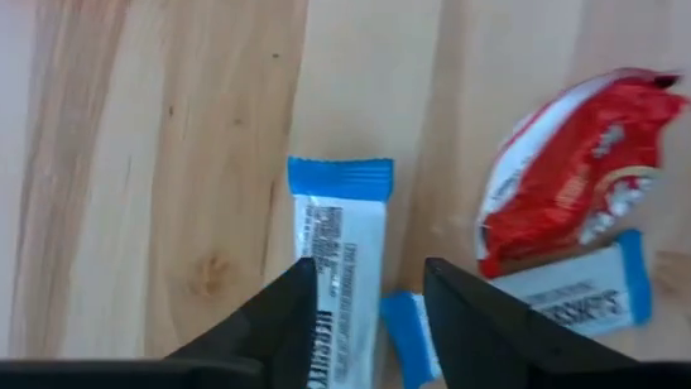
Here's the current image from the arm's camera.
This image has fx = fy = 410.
<question>dist the blue bar at (337, 293) to the spot at pixel (503, 148)? Measure in centimeters. Digits only.</question>
<answer>7.4</answer>
<question>Where along the depth axis is the blue bar at (337, 293), counting from the camera? Measure in centimeters. Digits only.</question>
<answer>13.0</answer>
<question>depth of the spot at pixel (503, 148)
Measure in centimeters. Digits only.</question>
<answer>14.0</answer>
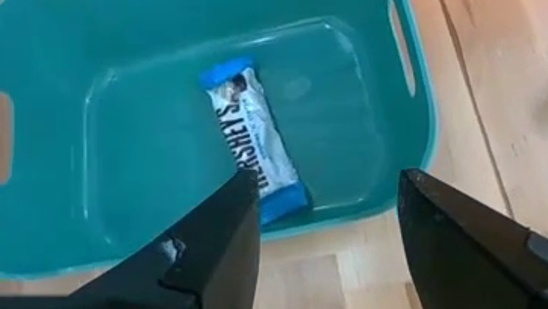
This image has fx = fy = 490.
<question>dist the blue-and-white candy at (256, 147) to the spot at pixel (268, 143)? Measure in centimeters. Digits only.</question>
<answer>0.7</answer>
<question>Where along the depth axis is the blue-and-white candy at (256, 147), counting from the camera? Measure in centimeters. Digits only.</question>
<answer>25.6</answer>
<question>depth of the spot at pixel (171, 270)
Measure in centimeters. Digits only.</question>
<answer>6.4</answer>
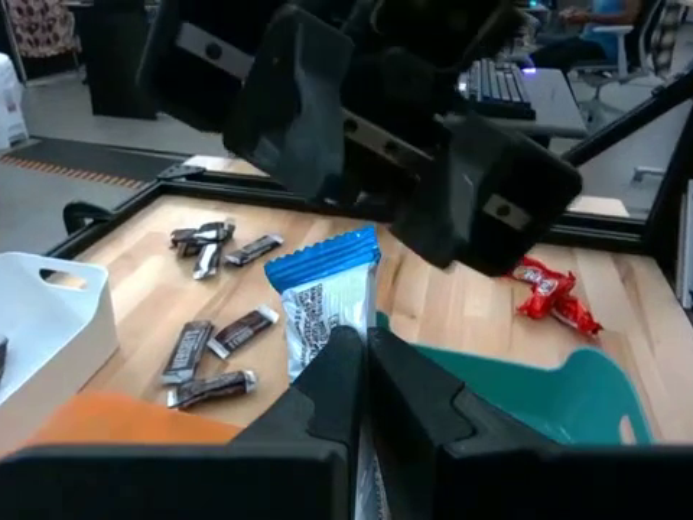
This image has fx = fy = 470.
<question>dist the spot at pixel (145, 308) to the blue-and-white wrapper at (325, 295)? Measure in centimeters. Digits only.</question>
<answer>44.2</answer>
<question>Where along the depth axis is the blue-and-white wrapper at (325, 295), counting from the camera? Measure in centimeters. Digits only.</question>
<answer>12.1</answer>
<question>depth of the spot at pixel (15, 140)
Measure in centimeters. Digits only.</question>
<answer>351.5</answer>
